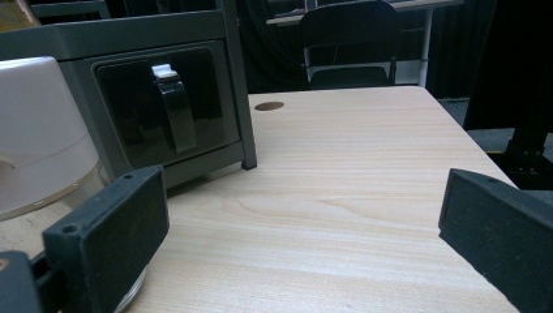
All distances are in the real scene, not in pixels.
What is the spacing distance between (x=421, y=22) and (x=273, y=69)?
3.567ft

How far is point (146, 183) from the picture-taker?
8.2 centimetres

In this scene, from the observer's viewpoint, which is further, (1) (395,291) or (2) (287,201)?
(2) (287,201)

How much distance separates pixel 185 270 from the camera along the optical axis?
232 millimetres

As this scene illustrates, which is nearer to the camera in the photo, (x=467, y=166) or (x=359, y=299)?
(x=359, y=299)

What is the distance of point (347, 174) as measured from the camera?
1.124 feet

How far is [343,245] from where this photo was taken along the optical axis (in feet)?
0.785

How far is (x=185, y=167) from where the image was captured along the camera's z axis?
1.050ft

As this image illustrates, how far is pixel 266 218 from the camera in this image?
0.936 feet

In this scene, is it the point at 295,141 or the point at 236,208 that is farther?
the point at 295,141

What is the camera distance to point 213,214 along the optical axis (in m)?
0.298

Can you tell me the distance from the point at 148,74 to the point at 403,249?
272 mm

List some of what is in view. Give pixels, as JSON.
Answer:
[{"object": "white-lidded jar", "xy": [39, 131]}]

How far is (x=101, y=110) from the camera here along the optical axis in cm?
25.1

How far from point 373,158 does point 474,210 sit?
12.00 inches

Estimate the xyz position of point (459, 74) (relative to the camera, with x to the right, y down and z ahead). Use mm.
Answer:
(1244, -555, 1912)

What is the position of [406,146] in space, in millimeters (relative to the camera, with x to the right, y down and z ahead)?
(180, -14, 392)

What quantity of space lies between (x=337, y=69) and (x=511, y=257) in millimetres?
1759
